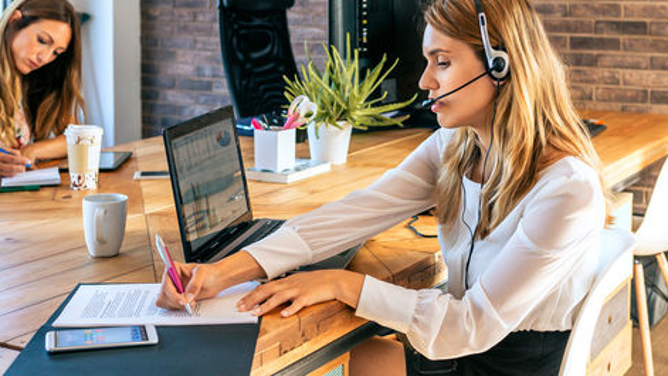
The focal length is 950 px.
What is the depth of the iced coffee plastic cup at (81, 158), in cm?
229.5
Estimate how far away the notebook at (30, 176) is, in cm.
236.9
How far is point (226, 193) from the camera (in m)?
1.722
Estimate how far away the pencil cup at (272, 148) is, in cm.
241.4
